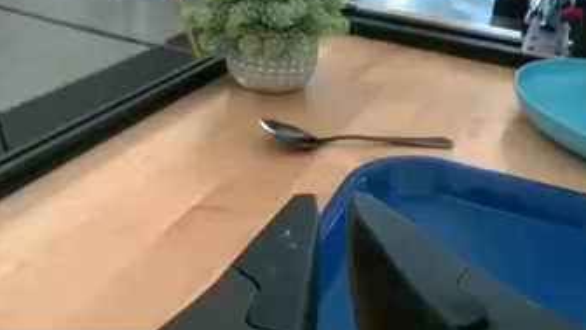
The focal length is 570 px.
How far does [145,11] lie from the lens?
3.565 metres

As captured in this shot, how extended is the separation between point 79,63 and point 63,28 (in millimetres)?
610

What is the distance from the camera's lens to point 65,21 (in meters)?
3.278

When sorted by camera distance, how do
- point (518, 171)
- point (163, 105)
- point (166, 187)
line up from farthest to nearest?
point (163, 105), point (518, 171), point (166, 187)

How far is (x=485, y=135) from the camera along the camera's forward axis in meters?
0.524

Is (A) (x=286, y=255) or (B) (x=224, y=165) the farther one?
(B) (x=224, y=165)

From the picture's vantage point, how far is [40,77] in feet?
8.387

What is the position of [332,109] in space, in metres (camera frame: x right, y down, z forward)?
(0.038, -0.055, 0.550)

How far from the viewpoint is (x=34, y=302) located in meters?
0.302

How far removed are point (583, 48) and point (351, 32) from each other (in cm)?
28.4

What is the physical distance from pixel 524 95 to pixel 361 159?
17.8 cm

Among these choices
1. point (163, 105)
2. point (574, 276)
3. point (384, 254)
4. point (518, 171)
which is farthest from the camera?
point (163, 105)

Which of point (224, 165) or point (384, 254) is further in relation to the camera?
point (224, 165)

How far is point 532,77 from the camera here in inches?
23.10

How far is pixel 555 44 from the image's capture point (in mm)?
705

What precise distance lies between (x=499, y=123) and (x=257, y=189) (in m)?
0.269

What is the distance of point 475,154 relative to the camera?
488mm

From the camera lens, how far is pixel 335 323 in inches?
12.16

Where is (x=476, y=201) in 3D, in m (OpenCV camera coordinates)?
(0.135, 0.026, 0.422)

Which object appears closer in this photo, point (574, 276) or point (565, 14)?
point (574, 276)

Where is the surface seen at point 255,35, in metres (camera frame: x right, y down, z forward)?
(-0.034, -0.117, 0.505)

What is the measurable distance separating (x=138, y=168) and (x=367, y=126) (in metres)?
0.210

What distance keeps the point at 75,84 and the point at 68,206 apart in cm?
232.9
